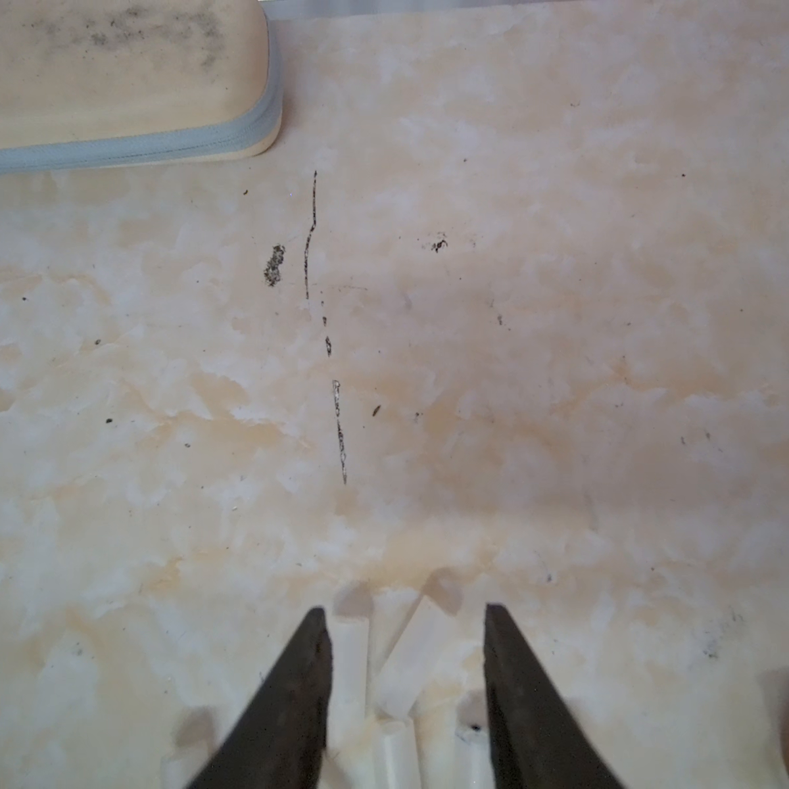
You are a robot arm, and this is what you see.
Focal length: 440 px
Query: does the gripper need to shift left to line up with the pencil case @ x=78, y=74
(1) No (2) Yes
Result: 2
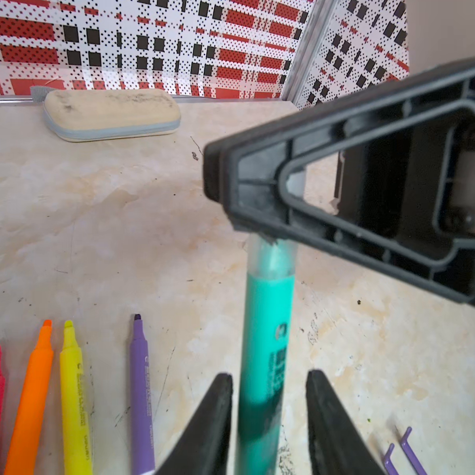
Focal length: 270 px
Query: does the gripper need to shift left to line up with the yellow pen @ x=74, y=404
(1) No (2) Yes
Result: 2
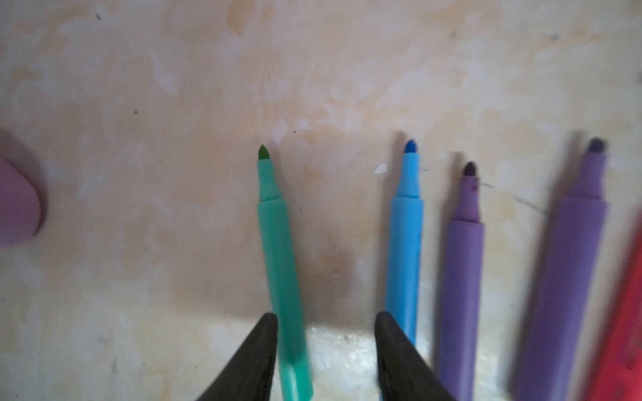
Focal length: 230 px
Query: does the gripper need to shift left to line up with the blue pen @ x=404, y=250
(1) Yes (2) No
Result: 2
